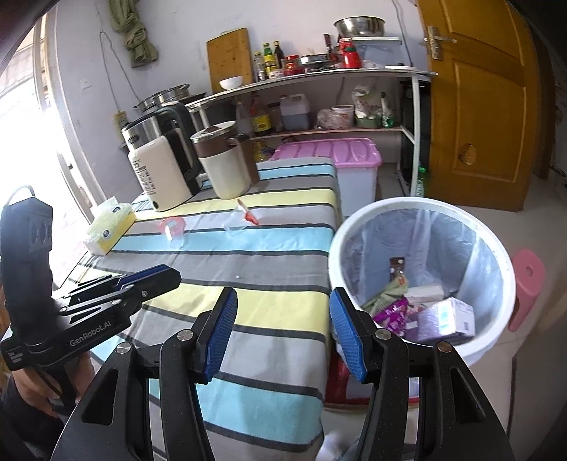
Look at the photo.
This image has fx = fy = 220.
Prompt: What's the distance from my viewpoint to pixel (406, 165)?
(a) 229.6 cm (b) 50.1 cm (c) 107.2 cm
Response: c

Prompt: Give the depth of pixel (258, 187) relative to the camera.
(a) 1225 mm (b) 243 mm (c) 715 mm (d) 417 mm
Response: d

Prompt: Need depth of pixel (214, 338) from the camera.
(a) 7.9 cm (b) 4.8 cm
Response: a

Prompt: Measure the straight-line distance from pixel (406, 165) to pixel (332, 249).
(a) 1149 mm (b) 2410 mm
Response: a

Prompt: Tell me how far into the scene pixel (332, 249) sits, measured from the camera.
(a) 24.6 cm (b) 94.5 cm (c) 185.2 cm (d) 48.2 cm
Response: a

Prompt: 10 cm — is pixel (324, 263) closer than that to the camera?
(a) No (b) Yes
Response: a

